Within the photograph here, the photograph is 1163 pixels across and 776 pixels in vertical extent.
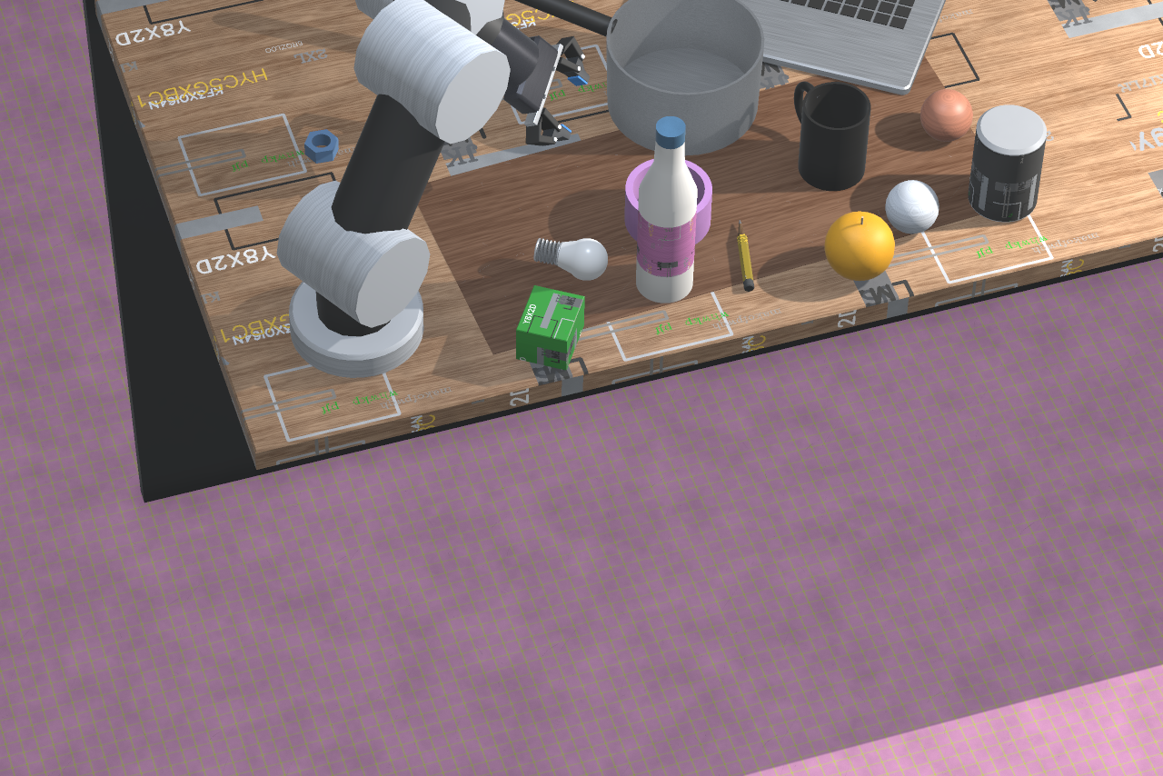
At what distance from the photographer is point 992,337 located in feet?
17.095

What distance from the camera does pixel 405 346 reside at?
396.0 centimetres

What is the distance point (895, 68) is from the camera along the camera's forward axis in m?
4.252

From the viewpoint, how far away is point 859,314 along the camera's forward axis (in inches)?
159.31

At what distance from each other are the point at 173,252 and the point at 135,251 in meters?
0.049

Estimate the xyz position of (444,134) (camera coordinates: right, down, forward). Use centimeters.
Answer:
(-13.5, -24.9, 381.6)

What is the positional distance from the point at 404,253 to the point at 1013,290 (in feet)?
5.164

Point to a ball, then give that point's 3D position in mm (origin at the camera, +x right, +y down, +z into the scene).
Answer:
[912, 206], at (348, -190, 4064)

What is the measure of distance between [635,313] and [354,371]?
303 millimetres

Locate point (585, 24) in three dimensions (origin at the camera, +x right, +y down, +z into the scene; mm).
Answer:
(4, -393, 4180)

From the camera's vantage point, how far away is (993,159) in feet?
13.286

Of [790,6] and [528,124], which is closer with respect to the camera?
[528,124]

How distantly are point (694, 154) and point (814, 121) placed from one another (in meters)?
0.159

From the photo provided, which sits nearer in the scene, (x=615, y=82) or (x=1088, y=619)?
(x=615, y=82)

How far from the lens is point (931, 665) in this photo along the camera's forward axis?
4.850m

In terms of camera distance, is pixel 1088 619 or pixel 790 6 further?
pixel 1088 619

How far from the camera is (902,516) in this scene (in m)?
5.007

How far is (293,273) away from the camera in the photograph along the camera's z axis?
392.8 cm

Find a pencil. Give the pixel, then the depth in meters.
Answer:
(745,259), 4.066 meters
